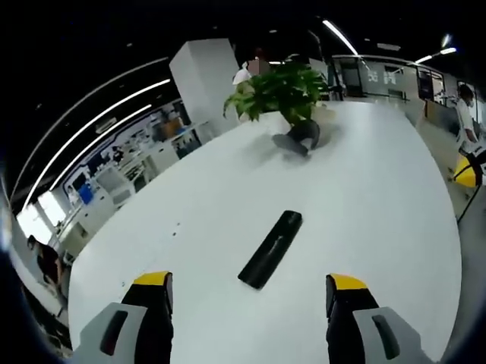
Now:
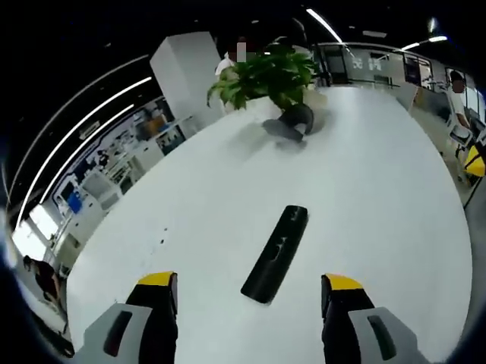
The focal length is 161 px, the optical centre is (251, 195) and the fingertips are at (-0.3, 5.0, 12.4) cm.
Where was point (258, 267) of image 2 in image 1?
[255, 258]
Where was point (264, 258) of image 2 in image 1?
[261, 252]
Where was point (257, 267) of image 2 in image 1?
[253, 258]
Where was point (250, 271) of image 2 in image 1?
[248, 262]
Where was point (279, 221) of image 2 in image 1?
[277, 223]
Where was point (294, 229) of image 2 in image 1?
[289, 230]
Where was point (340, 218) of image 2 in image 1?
[331, 224]
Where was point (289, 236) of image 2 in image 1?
[284, 235]
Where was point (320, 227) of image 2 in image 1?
[312, 231]
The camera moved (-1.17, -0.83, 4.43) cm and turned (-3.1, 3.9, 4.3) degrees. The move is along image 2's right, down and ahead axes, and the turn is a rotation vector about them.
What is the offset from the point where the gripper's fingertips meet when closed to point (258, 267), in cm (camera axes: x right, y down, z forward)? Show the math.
Match in image 1: (255, 258)
Lens distortion: small
Corrected for the turn = (255, 258) rotated by (3.1, -3.9, -4.3) degrees = (248, 248)
Shift in y = 248 − 267 = -19 px
Pixels from centre = 248 − 195 = 53 px
Depth = (focal length × move down − pixels from centre × move ahead) ÷ shift = (161 × (-0.83) − 53 × 4.43) ÷ (-19) = (-133.63 − 234.79) ÷ (-19) = -368.42 ÷ (-19) = 19.4 cm
Right of the camera ≈ 0.9 cm
Down from the camera ≈ 9.3 cm
Offset = (right, down, depth) − fingertips = (0.9, 9.3, 19.4) − (-0.3, 5.0, 12.4) = (1.2, 4.3, 7.0) cm
If I closed now, would that point be between the fingertips? no
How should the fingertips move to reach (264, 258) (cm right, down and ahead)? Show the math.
Match in image 1: (261, 252)
Lens distortion: too large to triangulate
Estimated depth ≈ 19.8 cm
Right of the camera ≈ 1.7 cm
Down from the camera ≈ 8.3 cm
Offset = (right, down, depth) − fingertips = (1.7, 8.3, 19.8) − (-0.3, 5.0, 12.4) = (2.0, 3.3, 7.4) cm
If I closed now, would that point be between the fingertips? no
